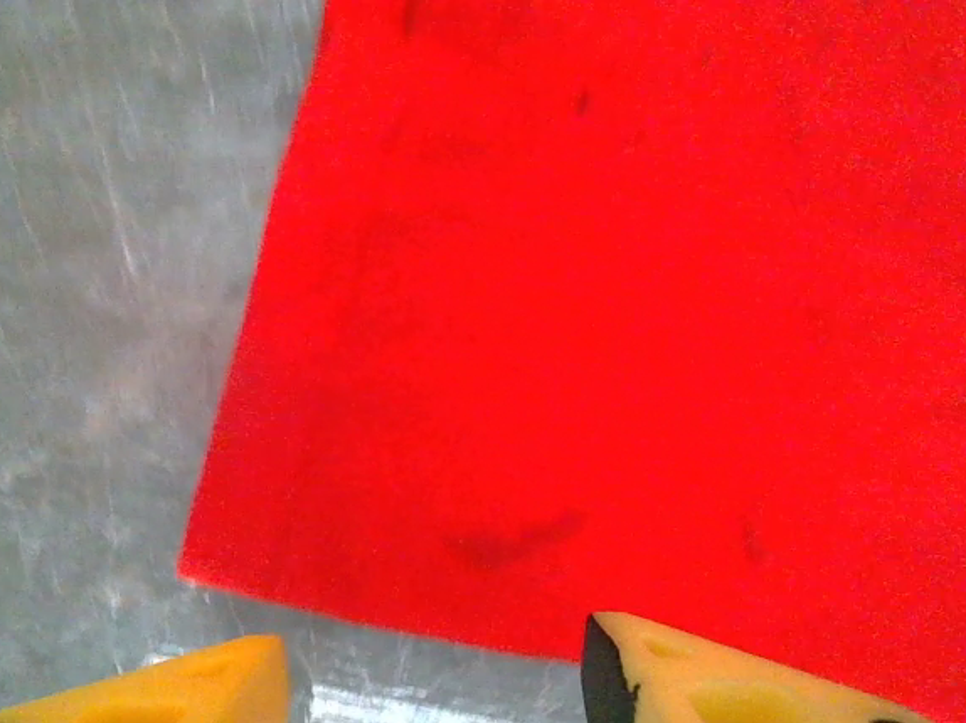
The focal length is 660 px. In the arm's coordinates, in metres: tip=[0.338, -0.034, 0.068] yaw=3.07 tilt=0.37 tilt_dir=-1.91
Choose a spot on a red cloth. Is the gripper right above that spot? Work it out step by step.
Red cloth: pixel (606, 335)
Spot straight below the gripper: (411, 541)
Gap right in the image ≈ 0.044 m
Gap up in the image ≈ 0.044 m
Image right, in the arm's axes = (cos(yaw), sin(yaw)) = (cos(3.07), sin(3.07)) = (-0.997, 0.072)
Image up, in the arm's axes = (-sin(yaw), cos(yaw)) = (-0.072, -0.997)
Move = gap right × image right + gap up × image up = 0.044 × (-0.997, 0.072) + 0.044 × (-0.072, -0.997) = (-0.047, -0.041) m
New position = tip + move = (0.338, -0.034) + (-0.047, -0.041) = (0.291, -0.075) m
Length of the move = √((-0.047)² + (-0.041)²) = 0.062 m
Lined up (within 0.02 m)? 0.062 ≥ 0.02, so no
